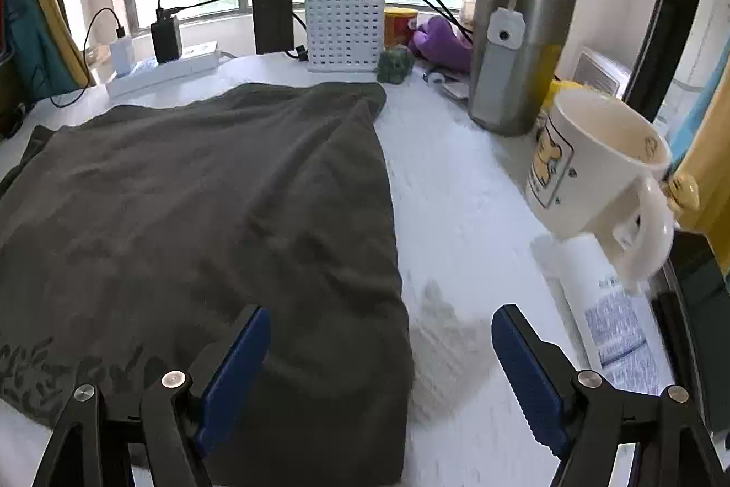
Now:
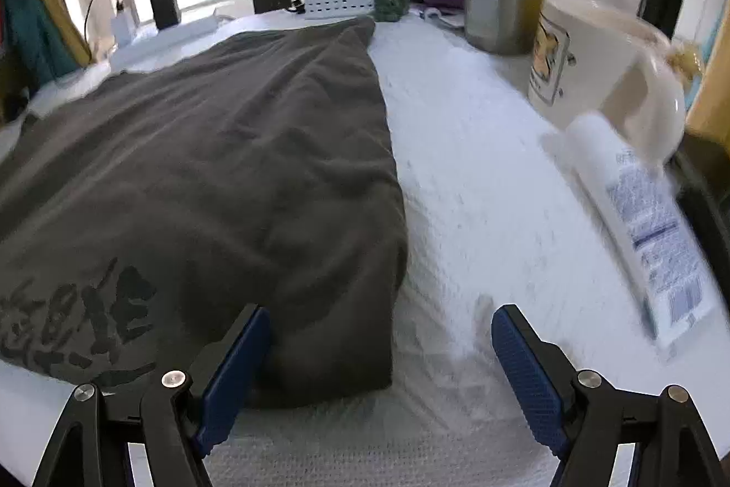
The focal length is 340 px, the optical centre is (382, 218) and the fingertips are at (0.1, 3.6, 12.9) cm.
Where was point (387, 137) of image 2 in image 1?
[394, 247]
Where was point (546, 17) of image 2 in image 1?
[553, 123]
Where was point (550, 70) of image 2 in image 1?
[550, 178]
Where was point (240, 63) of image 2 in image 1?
[250, 123]
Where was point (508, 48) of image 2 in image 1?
[509, 129]
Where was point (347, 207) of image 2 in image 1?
[358, 330]
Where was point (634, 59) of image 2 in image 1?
[631, 181]
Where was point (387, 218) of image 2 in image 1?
[395, 346]
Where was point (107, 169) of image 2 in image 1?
[116, 231]
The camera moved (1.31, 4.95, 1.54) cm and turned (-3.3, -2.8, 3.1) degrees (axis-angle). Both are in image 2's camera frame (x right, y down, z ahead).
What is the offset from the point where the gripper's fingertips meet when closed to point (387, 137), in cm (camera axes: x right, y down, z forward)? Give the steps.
In image 1: (394, 247)
Lens distortion: small
With the camera's turn undone = (394, 247) rotated by (3.3, 2.8, -3.1) degrees = (412, 226)
Shift in y = 226 - 137 = 89 px
Pixels from centre = 226 - 218 = 8 px
Depth = (focal length · move down - pixels from centre · move ahead) / shift = (340 · 4.95 - 8 · 1.54) / 89 = (1683 - 12.32) / 89 = 1670.68 / 89 = 18.8 cm
Right of the camera = (x - centre x) · depth / focal length = (387 - 382) · 18.8 / 340 = 0.3 cm
Down from the camera = (y - centre y) · depth / focal length = (137 - 218) · 18.8 / 340 = -4.5 cm
Offset = (right, down, depth) - fingertips = (0.3, -4.5, 18.8) - (0.1, 3.6, 12.9) = (0.2, -8.1, 5.9) cm
Between the fingers? no
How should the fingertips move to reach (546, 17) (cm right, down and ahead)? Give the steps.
In image 1: (553, 123)
Lens distortion: too large to triangulate
Estimated depth ≈ 16.9 cm
Right of the camera ≈ 10.4 cm
Down from the camera ≈ -12.7 cm
Offset = (right, down, depth) - fingertips = (10.4, -12.7, 16.9) - (0.1, 3.6, 12.9) = (10.3, -16.3, 4.0) cm
Between the fingers? no
